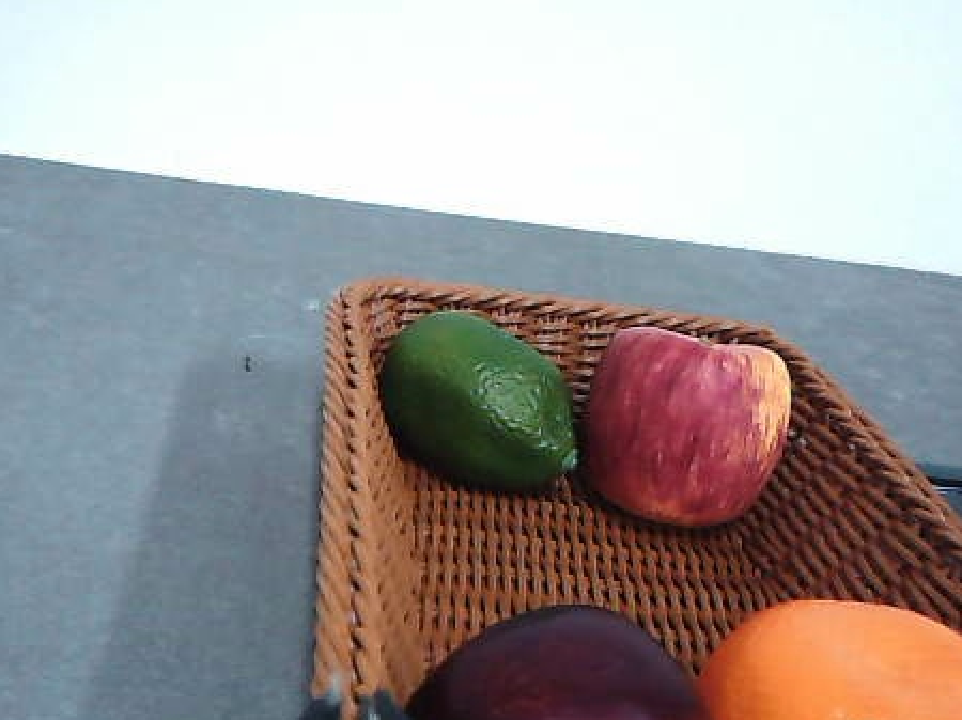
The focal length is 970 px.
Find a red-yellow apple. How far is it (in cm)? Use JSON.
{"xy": [687, 415], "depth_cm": 33.2}
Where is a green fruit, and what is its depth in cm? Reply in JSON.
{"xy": [473, 400], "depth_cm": 35.0}
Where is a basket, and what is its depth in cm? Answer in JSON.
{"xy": [426, 560], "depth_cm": 33.5}
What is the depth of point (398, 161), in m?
0.693
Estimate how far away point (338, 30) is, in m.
0.643
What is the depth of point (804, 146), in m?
0.692
